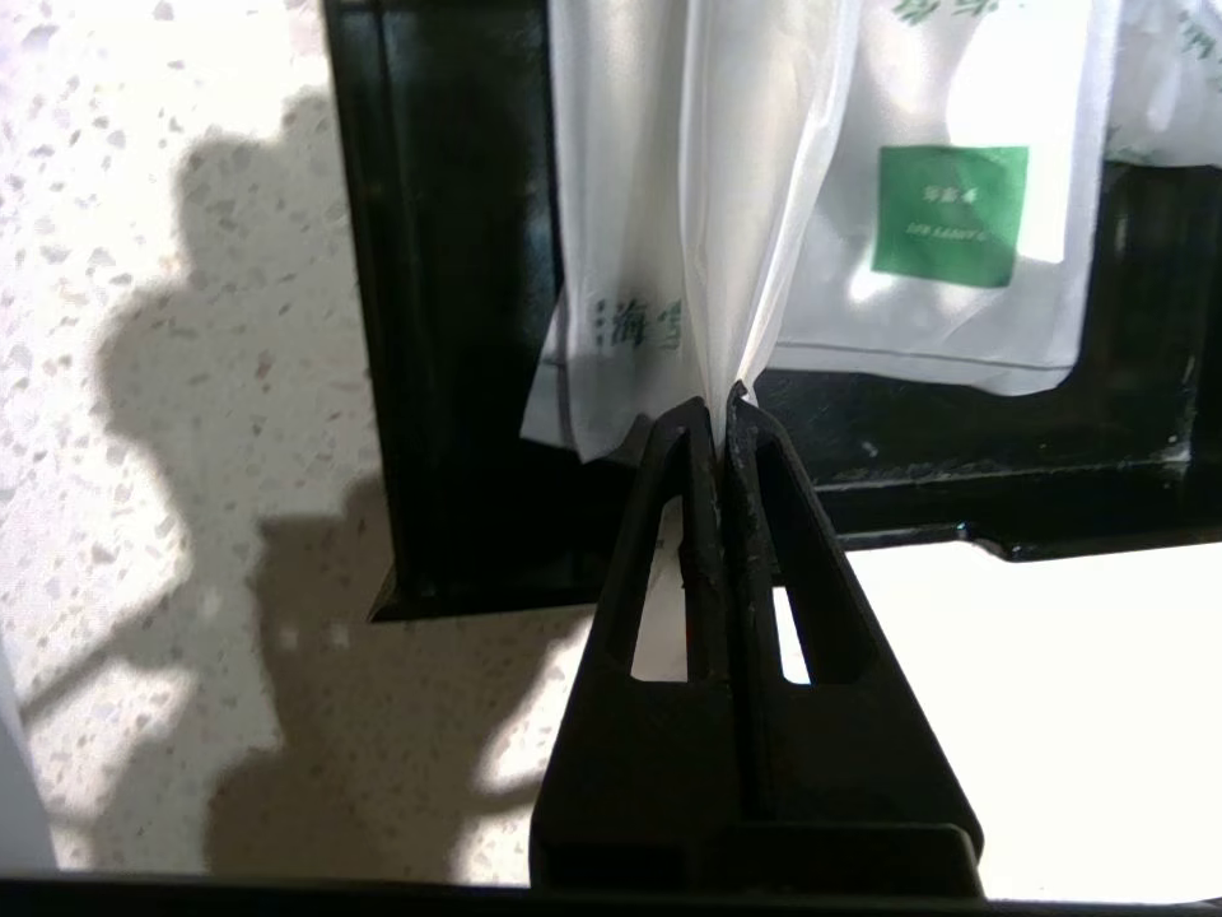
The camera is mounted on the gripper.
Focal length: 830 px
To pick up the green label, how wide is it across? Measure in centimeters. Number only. 2.9
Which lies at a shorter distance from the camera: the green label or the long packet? long packet
